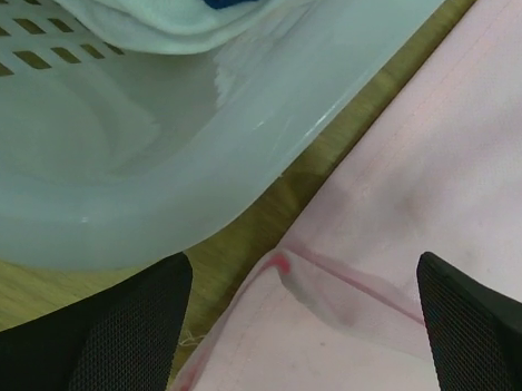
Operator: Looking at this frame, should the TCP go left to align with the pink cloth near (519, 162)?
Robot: No
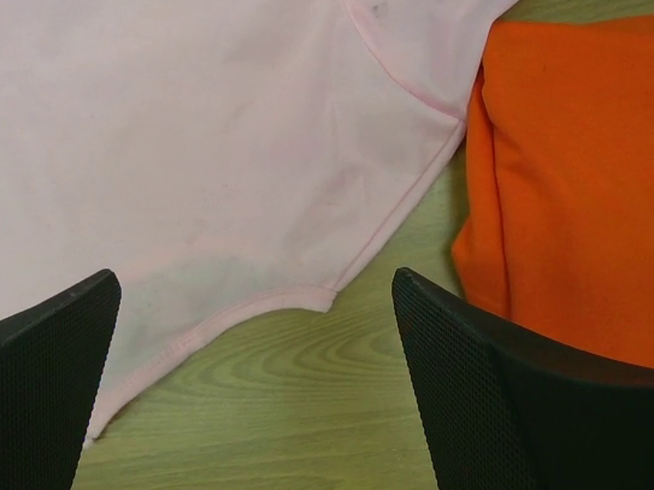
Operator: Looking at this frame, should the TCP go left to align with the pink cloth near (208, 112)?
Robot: Yes
